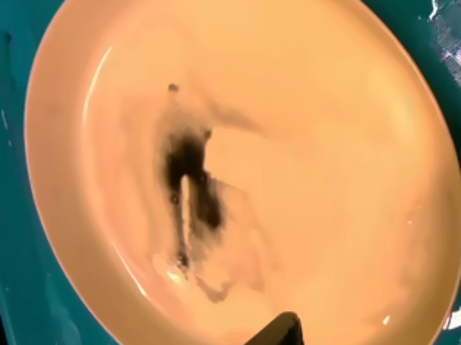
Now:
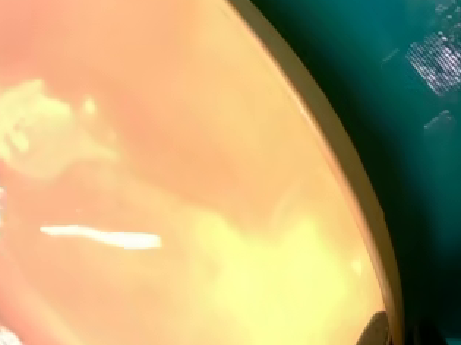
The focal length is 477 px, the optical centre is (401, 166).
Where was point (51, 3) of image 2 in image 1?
[214, 42]
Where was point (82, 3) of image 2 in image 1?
[237, 41]
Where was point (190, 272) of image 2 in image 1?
[298, 209]
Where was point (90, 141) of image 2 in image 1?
[229, 128]
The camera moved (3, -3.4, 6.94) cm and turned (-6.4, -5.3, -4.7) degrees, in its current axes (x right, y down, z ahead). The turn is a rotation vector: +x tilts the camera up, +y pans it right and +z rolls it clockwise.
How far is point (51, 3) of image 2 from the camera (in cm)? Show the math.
Same point in image 1: (214, 42)
Lens distortion: small
Without the rotation = (214, 42) rotated by (6.4, 5.3, 4.7) degrees = (270, -25)
Parallax in x = 270 - 51 = 219 px
Pixels from centre = 270 - 401 = -131 px
Depth = (focal length * move right - pixels from centre * move ahead) / parallax = (477 * 3 - (-131) * 6.94) / 219 = (1431 - (-909.14)) / 219 = 2340.14 / 219 = 10.7 cm
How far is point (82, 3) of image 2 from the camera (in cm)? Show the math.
Same point in image 1: (237, 41)
Lens distortion: small
Without the rotation = (237, 41) rotated by (6.4, 5.3, 4.7) degrees = (293, -25)
Parallax in x = 293 - 82 = 211 px
Pixels from centre = 293 - 401 = -108 px
Depth = (focal length * move right - pixels from centre * move ahead) / parallax = (477 * 3 - (-108) * 6.94) / 211 = (1431 - (-749.52)) / 211 = 2180.52 / 211 = 10.3 cm
